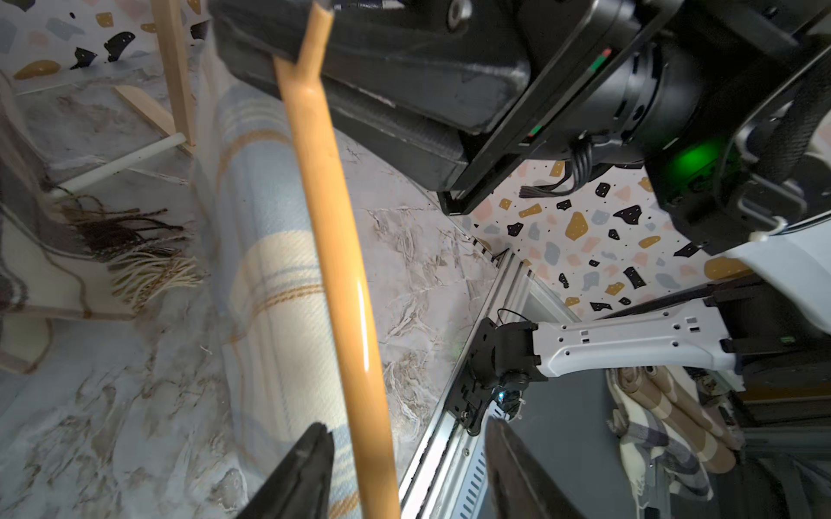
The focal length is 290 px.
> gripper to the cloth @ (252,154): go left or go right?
left
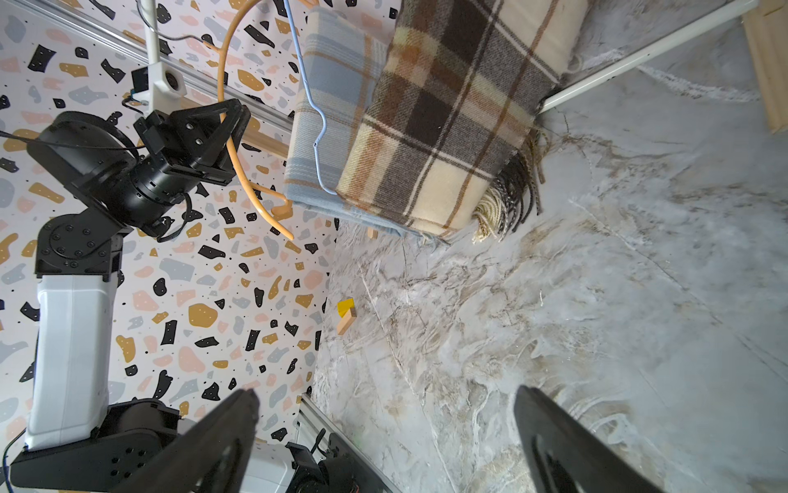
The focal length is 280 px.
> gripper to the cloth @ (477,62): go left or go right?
right
